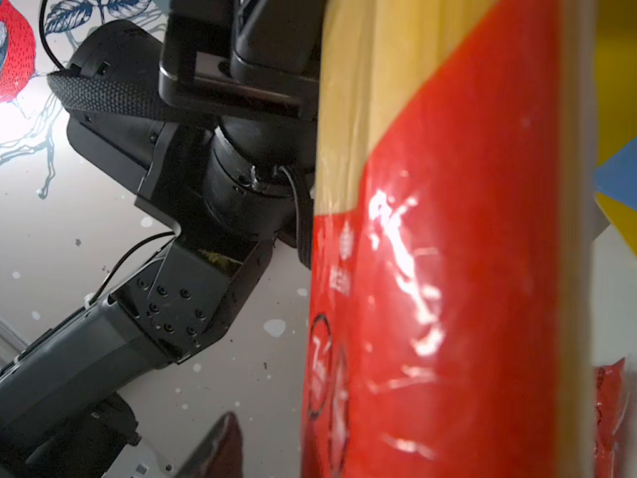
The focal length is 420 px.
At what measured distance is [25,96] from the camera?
0.620m

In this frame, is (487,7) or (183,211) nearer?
(487,7)

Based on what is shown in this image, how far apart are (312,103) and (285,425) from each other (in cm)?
69.1

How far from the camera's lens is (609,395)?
0.413m

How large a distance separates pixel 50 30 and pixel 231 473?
2.286ft

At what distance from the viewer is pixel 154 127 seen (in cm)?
21.1

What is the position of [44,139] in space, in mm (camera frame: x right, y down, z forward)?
(-383, -136, 633)

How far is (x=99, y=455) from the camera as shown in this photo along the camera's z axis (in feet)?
1.230

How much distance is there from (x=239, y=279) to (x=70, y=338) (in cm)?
12.6

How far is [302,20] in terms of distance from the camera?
4.50 inches

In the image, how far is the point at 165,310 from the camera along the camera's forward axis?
252mm

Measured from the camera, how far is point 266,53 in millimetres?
123

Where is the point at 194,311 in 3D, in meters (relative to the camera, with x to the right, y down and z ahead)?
(-0.067, 0.036, 0.246)

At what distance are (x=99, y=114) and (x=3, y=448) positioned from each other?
25.6 cm

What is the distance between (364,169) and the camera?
0.071m

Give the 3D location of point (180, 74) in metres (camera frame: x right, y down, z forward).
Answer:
(-0.043, -0.049, 0.135)

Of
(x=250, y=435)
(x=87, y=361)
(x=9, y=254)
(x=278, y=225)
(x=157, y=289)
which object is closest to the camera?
(x=278, y=225)

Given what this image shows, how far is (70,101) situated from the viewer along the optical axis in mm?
209

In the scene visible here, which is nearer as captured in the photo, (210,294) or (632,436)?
(210,294)

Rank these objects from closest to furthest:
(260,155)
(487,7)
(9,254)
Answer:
(487,7) < (260,155) < (9,254)

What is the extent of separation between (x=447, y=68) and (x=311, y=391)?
0.068m

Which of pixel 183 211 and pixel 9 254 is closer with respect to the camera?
pixel 183 211

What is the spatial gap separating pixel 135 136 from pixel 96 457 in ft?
0.891
